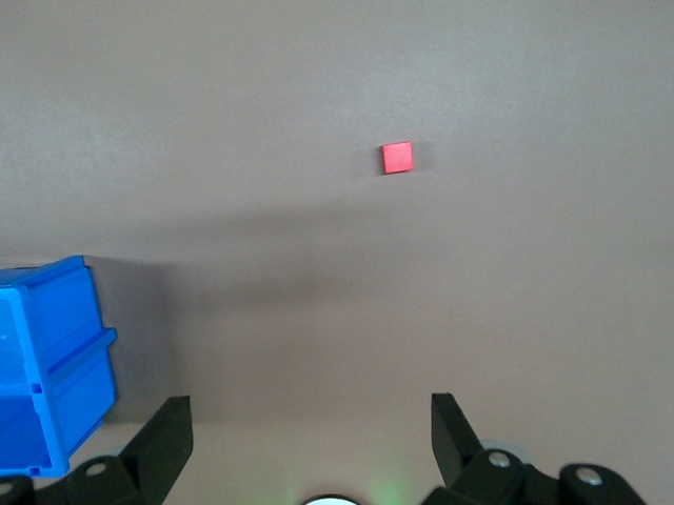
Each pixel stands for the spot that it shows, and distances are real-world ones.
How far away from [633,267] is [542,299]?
127 mm

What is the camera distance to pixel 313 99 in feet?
1.709

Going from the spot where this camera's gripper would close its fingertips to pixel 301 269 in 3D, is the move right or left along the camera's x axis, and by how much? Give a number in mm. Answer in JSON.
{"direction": "left", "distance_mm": 42}

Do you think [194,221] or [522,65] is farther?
[194,221]

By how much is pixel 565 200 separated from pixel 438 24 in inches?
10.95

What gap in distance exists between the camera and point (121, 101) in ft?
1.743

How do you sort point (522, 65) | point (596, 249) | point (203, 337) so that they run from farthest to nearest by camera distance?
point (203, 337), point (596, 249), point (522, 65)

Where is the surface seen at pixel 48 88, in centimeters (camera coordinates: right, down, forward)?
(-38.2, -21.8, 53.1)

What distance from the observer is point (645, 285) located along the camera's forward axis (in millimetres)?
560

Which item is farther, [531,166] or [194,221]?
[194,221]

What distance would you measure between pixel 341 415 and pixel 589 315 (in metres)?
0.392

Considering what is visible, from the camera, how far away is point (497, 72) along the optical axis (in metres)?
0.503

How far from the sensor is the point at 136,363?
2.054ft

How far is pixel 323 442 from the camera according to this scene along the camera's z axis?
0.646m

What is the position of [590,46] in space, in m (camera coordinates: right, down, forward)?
(0.305, -0.253, 0.491)

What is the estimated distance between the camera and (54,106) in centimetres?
53.6

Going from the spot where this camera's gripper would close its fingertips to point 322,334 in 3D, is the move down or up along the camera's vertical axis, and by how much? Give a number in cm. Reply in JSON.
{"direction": "down", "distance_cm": 5.7}

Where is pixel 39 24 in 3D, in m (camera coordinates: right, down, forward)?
(-0.380, -0.291, 0.513)

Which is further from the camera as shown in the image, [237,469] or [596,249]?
[237,469]

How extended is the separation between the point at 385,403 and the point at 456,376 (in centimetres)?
11.5

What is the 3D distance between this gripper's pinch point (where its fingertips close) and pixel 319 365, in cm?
46.2

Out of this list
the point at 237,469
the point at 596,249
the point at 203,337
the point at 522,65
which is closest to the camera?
the point at 522,65

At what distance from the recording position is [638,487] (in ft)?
2.100

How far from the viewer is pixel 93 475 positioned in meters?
0.100

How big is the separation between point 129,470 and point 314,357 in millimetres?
508

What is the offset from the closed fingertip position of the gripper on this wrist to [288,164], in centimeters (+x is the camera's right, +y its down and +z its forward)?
(-5.8, -17.9, 37.8)

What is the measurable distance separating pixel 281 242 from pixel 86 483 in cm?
47.6
